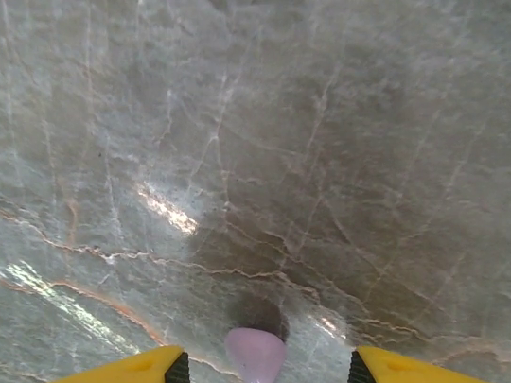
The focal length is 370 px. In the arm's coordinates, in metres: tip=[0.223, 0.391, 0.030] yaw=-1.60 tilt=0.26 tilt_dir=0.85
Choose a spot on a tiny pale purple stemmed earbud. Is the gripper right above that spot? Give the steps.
Tiny pale purple stemmed earbud: pixel (256, 352)
Where the gripper would land: (269, 362)
Offset right in the picture ≈ -0.003 m
Offset up in the picture ≈ 0.003 m
Picture right, in the arm's axes = (cos(yaw), sin(yaw)) = (cos(-1.60), sin(-1.60)) = (-0.029, -1.000)
Picture up, in the arm's axes = (-sin(yaw), cos(yaw)) = (1.000, -0.029)
Move = offset right × picture right + offset up × picture up = -0.003 × (-0.029, -1.000) + 0.003 × (1.000, -0.029) = (0.003, 0.003) m
New position = tip + move = (0.223, 0.391) + (0.003, 0.003) = (0.226, 0.394) m
Distance to move = √(0.003² + 0.003²) = 0.004 m
Lined up (within 0.02 m)? 0.004 < 0.02, so yes
